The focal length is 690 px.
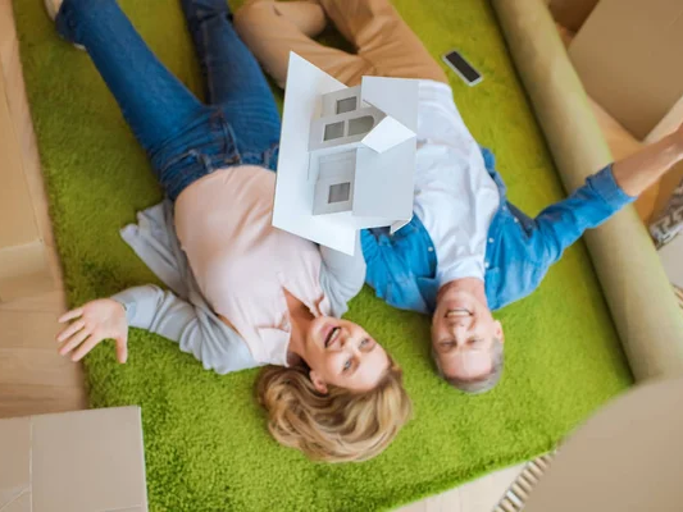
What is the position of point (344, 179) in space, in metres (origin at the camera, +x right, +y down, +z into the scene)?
(0.00, -0.11, 0.98)

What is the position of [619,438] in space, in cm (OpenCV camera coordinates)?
(15, 10, 36)

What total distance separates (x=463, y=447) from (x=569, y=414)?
27 centimetres

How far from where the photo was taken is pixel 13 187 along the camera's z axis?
1070 mm

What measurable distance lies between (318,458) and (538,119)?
105 centimetres

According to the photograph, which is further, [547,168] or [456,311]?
[547,168]

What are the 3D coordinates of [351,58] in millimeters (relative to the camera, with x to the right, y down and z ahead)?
(24, -457, 1593)

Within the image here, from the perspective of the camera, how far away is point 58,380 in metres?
1.30

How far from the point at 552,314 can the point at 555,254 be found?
0.21 meters

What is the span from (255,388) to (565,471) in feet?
3.56

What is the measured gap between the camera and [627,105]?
1870 millimetres

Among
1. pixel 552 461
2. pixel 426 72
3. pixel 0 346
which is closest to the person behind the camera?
pixel 552 461

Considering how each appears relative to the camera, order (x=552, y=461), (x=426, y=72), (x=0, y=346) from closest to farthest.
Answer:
(x=552, y=461) → (x=0, y=346) → (x=426, y=72)

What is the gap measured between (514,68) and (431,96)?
1.53 feet

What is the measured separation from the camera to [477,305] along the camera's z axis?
133cm

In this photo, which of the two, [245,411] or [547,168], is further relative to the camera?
[547,168]

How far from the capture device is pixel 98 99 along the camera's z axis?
147cm

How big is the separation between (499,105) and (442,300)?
68cm

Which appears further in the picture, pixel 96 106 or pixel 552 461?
pixel 96 106

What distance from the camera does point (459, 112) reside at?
177cm

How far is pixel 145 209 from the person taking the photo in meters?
1.43

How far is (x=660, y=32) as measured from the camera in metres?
1.68

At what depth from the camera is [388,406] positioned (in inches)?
50.6
